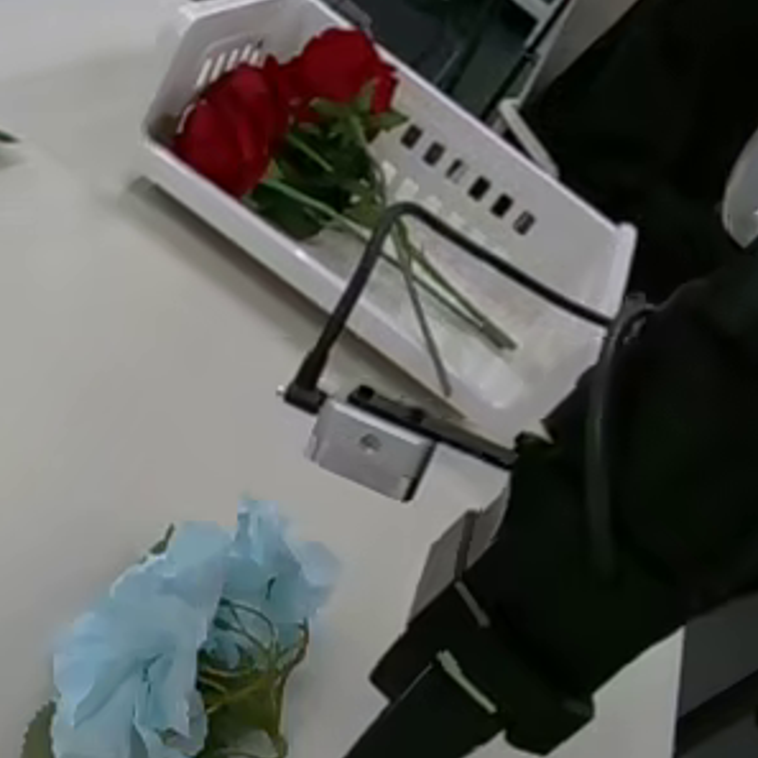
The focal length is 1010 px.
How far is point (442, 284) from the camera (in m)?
0.815
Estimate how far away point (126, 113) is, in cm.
79.4
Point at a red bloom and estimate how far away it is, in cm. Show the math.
Position in the image: (335, 67)
Endpoints: (295, 62), (396, 76)
Size in the image = sqrt((396 - 295)^2 + (76 - 62)^2) = 102 px
Physical size ≈ 7.9 cm
Depth = focal length * physical size / size in the image = 1010 * 7.9 / 102 = 78.2 cm
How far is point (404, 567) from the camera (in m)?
0.597
